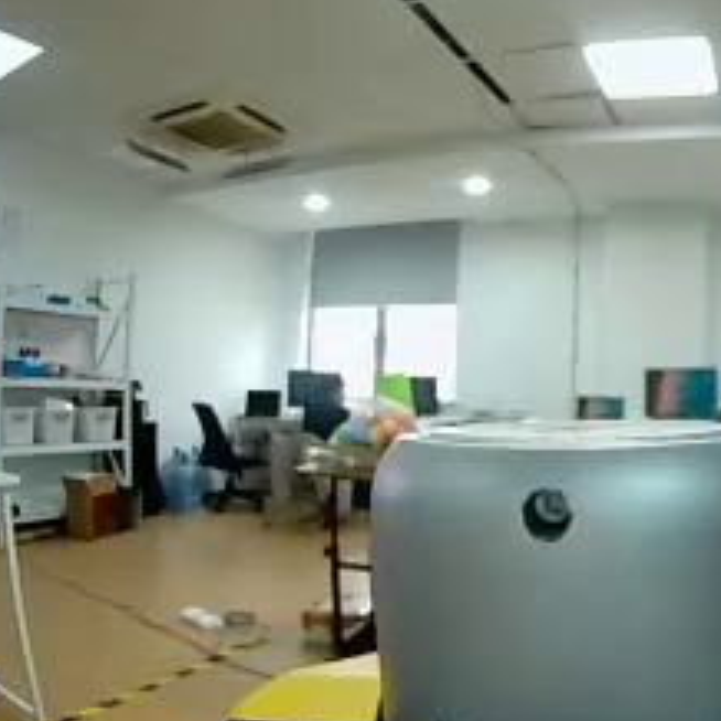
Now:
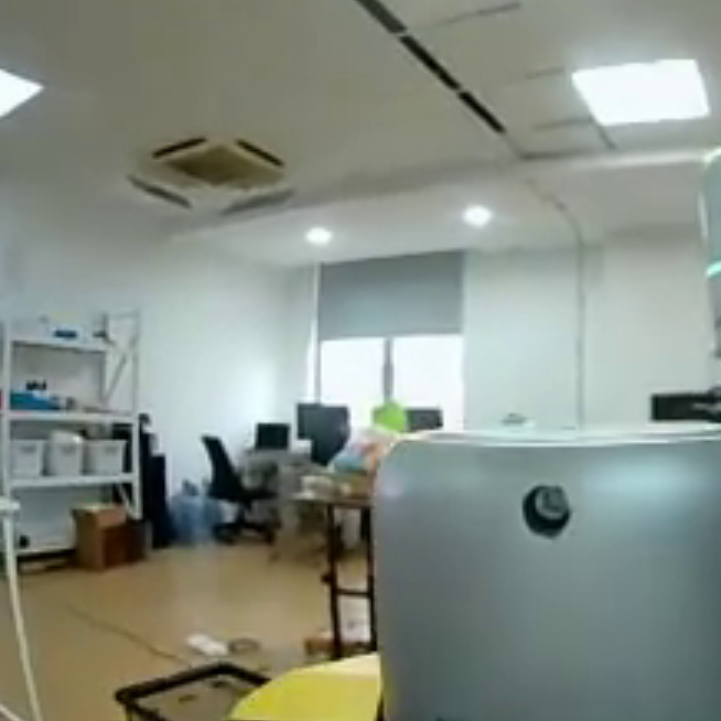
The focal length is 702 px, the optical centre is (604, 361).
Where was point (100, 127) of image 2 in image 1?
[100, 90]
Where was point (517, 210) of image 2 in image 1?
[517, 180]
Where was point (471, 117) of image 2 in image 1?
[477, 86]
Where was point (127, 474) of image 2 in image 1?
[118, 442]
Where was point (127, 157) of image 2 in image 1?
[125, 120]
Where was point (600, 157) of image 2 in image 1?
[605, 130]
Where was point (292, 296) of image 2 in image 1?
[286, 262]
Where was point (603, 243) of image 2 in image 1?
[603, 215]
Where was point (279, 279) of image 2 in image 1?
[274, 245]
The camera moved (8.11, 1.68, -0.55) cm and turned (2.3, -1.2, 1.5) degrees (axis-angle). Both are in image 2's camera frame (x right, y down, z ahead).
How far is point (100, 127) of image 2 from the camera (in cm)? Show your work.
Match in image 1: (100, 90)
Lens distortion: too large to triangulate
Depth ~ 305.2 cm
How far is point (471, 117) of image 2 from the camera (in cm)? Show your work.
Match in image 1: (477, 86)
Lens distortion: too large to triangulate
Depth ~ 362.2 cm
